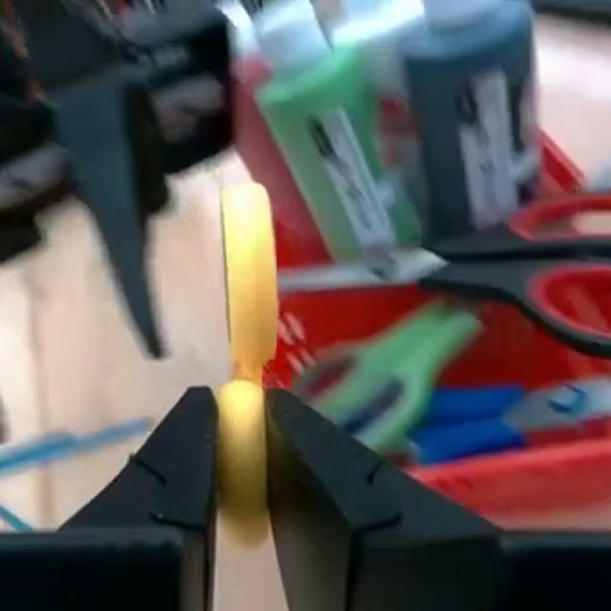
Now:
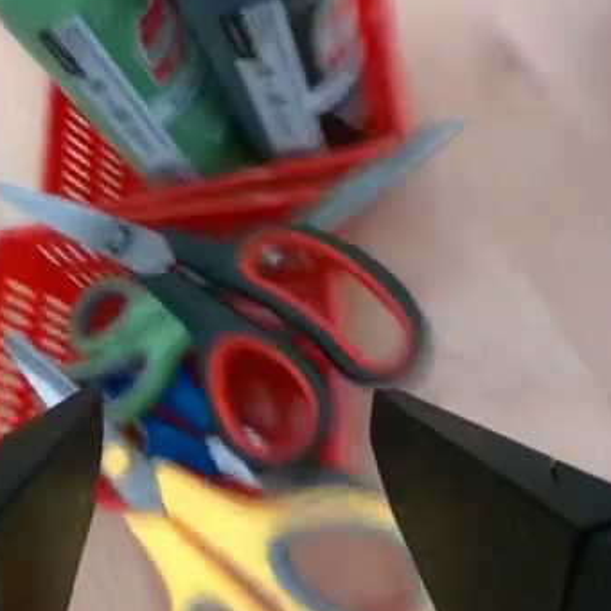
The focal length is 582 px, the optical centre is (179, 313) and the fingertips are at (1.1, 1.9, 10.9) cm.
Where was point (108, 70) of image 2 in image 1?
[354, 153]
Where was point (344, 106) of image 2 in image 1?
[536, 181]
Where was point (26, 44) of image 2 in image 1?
[287, 138]
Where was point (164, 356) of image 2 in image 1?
[423, 372]
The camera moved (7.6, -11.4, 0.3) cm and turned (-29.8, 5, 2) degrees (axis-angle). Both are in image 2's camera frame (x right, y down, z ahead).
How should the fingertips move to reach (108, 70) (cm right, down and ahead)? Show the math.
In image 1: (354, 153)
Lens distortion: small
Without the rotation = (354, 153) rotated by (29.8, -5, -2) degrees = (338, -269)
Disparity in y = -269 - 70 = -339 px
Pixels from centre = -269 - 313 = -582 px
Depth = (focal length × move down - pixels from centre × move ahead) / disparity = (582 × (-11.4) - (-582) × 0.3) / (-339) = (-6634.8 - (-174.6)) / (-339) = -6460.2 / (-339) = 19.1 cm
Right of the camera = (x - centre x) × depth / focal length = (108 - 179) × 19.1 / 582 = -2.3 cm
Down from the camera = (y - centre y) × depth / focal length = (70 - 313) × 19.1 / 582 = -8.0 cm
Offset = (right, down, depth) - fingertips = (-2.3, -8.0, 19.1) - (1.1, 1.9, 10.9) = (-3.4, -9.9, 8.2) cm
Between the fingers? no
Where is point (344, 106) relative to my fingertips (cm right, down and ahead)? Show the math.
In image 1: (536, 181)
Lens distortion: small
Without the rotation = (536, 181) rotated by (29.8, -5, -2) degrees = (556, -217)
Disparity in y = -217 - 106 = -323 px
Pixels from centre = -217 - 313 = -530 px
Depth = (focal length × move down - pixels from centre × move ahead) / disparity = (582 × (-11.4) - (-530) × 0.3) / (-323) = (-6634.8 - (-159)) / (-323) = -6475.8 / (-323) = 20.0 cm
Right of the camera = (x - centre x) × depth / focal length = (344 - 179) × 20.0 / 582 = 5.7 cm
Down from the camera = (y - centre y) × depth / focal length = (106 - 313) × 20.0 / 582 = -7.1 cm
Offset = (right, down, depth) - fingertips = (5.7, -7.1, 20.0) - (1.1, 1.9, 10.9) = (4.6, -9.0, 9.1) cm
Between the fingers? no
